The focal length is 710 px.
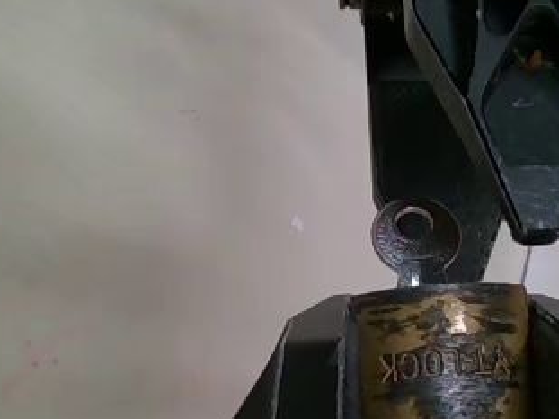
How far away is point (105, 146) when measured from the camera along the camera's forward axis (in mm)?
227

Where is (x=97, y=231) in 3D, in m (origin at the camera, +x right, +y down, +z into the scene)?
(-0.053, 0.007, 0.215)

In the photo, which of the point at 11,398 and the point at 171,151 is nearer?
the point at 11,398

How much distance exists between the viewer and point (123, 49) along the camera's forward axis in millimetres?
245

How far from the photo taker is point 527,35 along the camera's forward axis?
8.7 centimetres

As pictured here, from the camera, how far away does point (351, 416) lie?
73 millimetres

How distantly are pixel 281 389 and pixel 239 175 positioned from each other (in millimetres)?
198

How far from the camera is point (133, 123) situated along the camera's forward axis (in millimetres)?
239

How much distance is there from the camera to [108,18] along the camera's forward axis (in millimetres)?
245

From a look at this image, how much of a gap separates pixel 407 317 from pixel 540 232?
21 mm

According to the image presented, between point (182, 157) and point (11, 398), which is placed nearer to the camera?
point (11, 398)

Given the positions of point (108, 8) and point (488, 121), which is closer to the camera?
point (488, 121)

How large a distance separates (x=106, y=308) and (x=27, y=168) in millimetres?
45

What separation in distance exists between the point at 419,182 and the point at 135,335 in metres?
0.122

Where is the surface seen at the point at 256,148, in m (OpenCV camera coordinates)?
(-0.009, -0.023, 0.281)

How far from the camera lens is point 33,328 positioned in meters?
0.190

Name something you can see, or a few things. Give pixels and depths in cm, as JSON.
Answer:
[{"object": "small silver key", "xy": [408, 241], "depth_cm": 9.9}, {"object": "brass padlock", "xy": [443, 382], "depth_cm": 8.6}]

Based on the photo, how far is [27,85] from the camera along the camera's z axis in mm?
212
